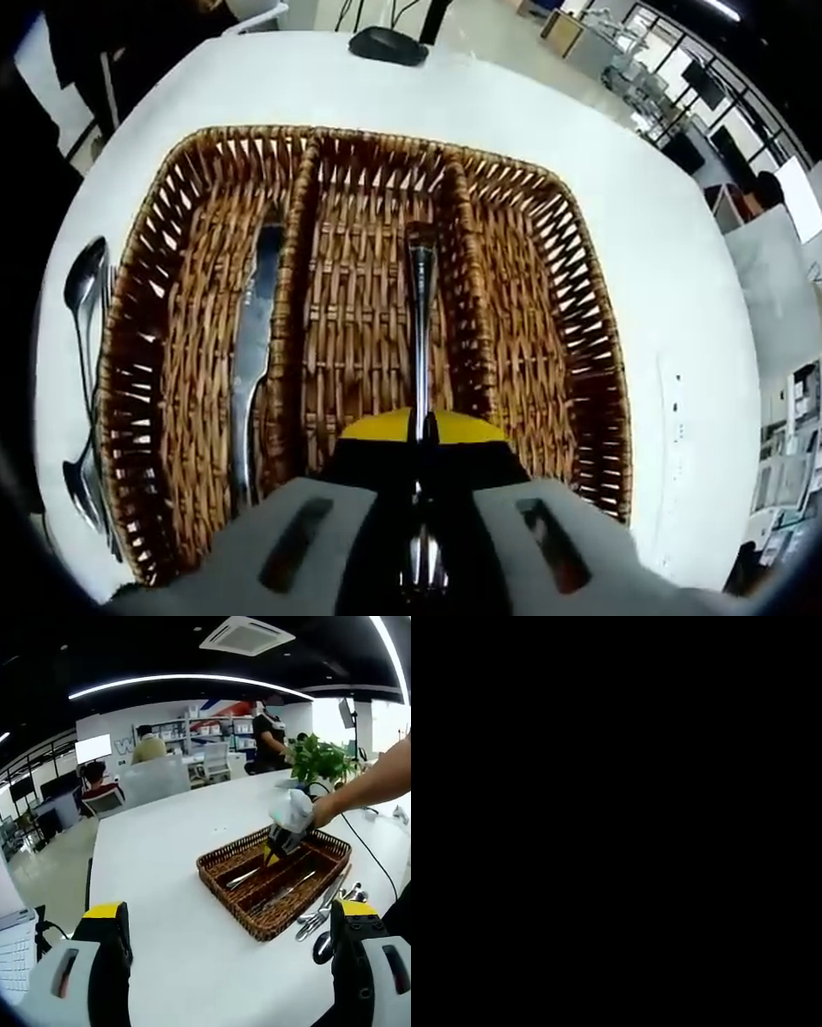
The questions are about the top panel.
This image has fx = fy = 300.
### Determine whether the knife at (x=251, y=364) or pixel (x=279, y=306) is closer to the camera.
Pixel (x=279, y=306).

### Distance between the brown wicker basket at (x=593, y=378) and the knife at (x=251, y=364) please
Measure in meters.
0.188 meters.

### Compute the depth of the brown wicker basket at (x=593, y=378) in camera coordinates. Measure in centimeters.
14.9 centimeters.

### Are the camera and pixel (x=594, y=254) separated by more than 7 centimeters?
Yep.

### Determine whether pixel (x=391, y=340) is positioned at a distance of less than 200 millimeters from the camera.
Yep.

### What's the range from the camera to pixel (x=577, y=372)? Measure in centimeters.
16.3 centimeters.

